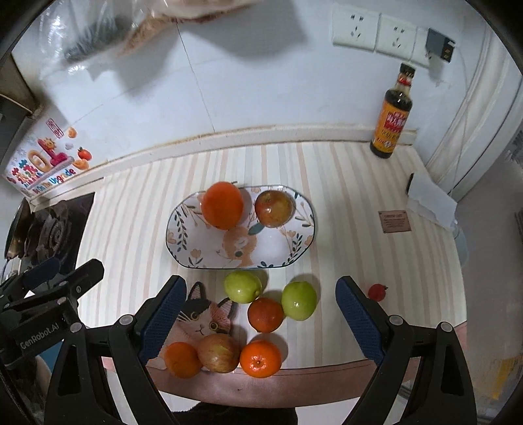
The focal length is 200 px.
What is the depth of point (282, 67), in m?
0.303
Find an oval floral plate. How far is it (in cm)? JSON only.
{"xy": [196, 258], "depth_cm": 35.6}
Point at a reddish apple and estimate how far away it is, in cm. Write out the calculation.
Position in the image: (274, 208)
Opposite edges: (254, 208), (295, 208)
Span in pixels = 295 - 254 = 41 px
Physical span ~ 7.1 cm
Distance = focal length * physical span / span in pixels = 200 * 7.1 / 41 = 34.6 cm
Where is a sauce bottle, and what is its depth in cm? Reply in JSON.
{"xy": [392, 114], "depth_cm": 31.1}
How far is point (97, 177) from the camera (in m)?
0.524
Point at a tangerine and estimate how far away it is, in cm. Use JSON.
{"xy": [261, 359], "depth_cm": 24.2}
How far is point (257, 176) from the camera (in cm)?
43.7
